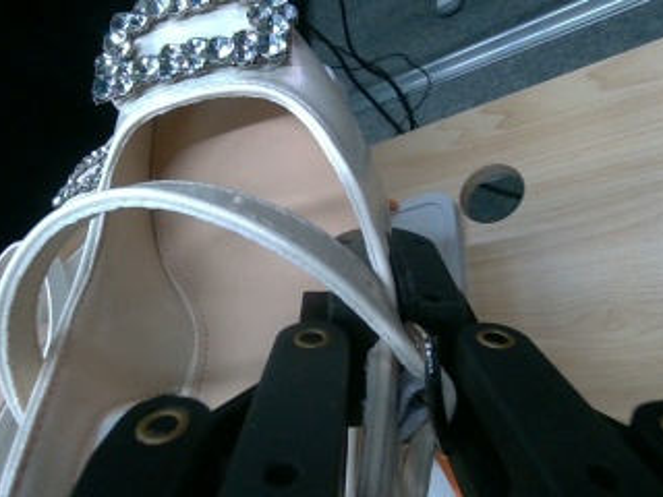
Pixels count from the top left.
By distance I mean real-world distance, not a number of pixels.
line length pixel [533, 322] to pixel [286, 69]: 26.1 centimeters
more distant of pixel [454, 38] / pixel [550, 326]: pixel [454, 38]
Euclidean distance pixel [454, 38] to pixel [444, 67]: 9.3 centimeters
